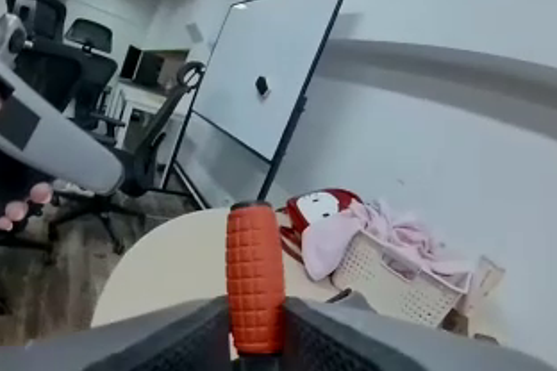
Input: Tell me how wide the handle located at (256, 272) is. Measure in meters. Round it.
Output: About 0.02 m
